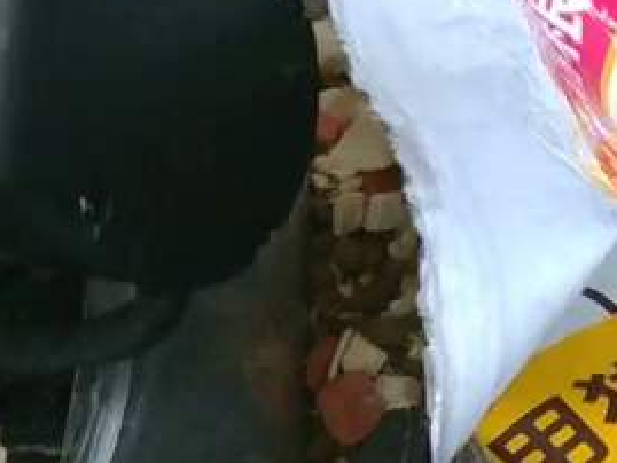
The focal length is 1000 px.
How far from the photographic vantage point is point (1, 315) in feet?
0.54

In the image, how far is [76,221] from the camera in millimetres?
129

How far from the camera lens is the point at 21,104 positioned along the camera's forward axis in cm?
11.9

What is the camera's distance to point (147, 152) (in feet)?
0.45

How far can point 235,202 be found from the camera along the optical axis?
0.495 feet

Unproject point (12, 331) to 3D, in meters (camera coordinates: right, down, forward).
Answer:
(-0.046, 0.016, 0.163)

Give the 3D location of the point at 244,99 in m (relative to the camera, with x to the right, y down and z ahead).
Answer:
(-0.009, -0.019, 0.151)

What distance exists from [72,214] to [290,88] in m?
0.05

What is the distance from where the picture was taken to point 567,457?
0.512 feet

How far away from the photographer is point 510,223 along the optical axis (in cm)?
13.2

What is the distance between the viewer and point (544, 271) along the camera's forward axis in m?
0.13

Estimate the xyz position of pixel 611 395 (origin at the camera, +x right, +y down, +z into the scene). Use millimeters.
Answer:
(49, 27, 156)

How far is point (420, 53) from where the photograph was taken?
137 mm
